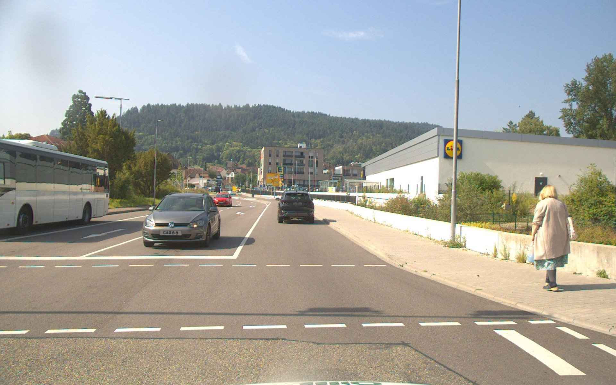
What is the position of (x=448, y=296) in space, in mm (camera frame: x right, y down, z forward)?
(2022, 1530, 7744)

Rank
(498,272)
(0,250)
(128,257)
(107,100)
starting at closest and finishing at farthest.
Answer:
(498,272) < (128,257) < (0,250) < (107,100)

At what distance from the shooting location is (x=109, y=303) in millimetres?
7093

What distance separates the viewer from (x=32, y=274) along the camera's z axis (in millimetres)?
9542

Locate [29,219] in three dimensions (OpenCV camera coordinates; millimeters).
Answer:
(-9784, 1005, 17851)

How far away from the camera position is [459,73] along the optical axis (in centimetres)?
1463

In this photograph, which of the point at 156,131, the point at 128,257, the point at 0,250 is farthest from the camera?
the point at 156,131

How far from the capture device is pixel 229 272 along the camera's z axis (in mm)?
9734

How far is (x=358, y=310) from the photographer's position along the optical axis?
22.3ft

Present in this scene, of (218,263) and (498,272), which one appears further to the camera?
(218,263)

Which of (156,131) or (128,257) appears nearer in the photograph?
(128,257)

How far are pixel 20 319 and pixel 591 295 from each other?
25.5 ft

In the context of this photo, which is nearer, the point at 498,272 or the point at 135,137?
the point at 498,272

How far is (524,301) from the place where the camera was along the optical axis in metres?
7.43

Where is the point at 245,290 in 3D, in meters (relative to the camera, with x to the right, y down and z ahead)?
(-1.05, 1.50, 8.04)

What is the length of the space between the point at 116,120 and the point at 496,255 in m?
40.4

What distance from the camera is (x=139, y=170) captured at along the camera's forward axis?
58335 millimetres

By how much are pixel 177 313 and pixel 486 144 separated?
53802mm

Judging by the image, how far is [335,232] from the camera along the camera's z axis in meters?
20.5

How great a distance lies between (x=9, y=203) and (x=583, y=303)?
1628cm

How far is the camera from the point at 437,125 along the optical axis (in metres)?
55.7

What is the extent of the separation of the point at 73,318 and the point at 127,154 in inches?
1745

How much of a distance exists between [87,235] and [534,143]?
49.8m
